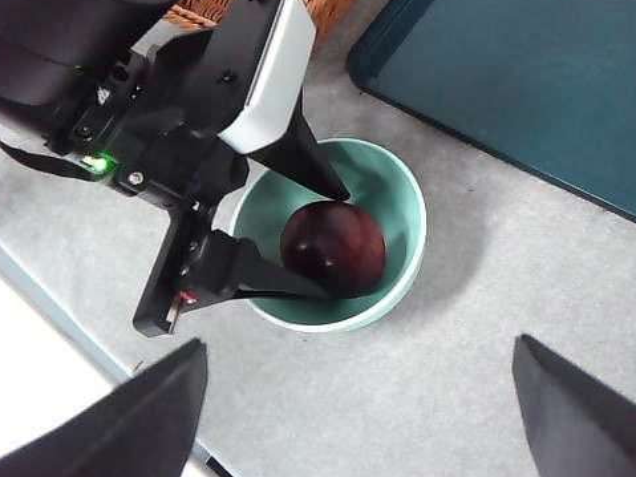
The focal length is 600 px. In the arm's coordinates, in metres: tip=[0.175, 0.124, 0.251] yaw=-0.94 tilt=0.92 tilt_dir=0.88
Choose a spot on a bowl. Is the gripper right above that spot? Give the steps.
Bowl: at (409, 194)
Going straight down, the gripper lands at: (492, 475)
Offset right in the image ≈ -0.027 m
Offset up in the image ≈ 0.147 m
Image right, in the arm's axes = (cos(yaw), sin(yaw)) = (cos(-0.94), sin(-0.94)) = (0.590, -0.808)
Image up, in the arm's axes = (-sin(yaw), cos(yaw)) = (0.808, 0.590)
Move = offset right × image right + offset up × image up = -0.027 × (0.590, -0.808) + 0.147 × (0.808, 0.590) = (0.103, 0.109) m
Goal = tip + move = (0.175, 0.124) + (0.103, 0.109) = (0.278, 0.233) m
Distance to move = √(0.103² + 0.109²) = 0.150 m
Lined up (within 0.02 m)? 0.150 ≥ 0.02, so no
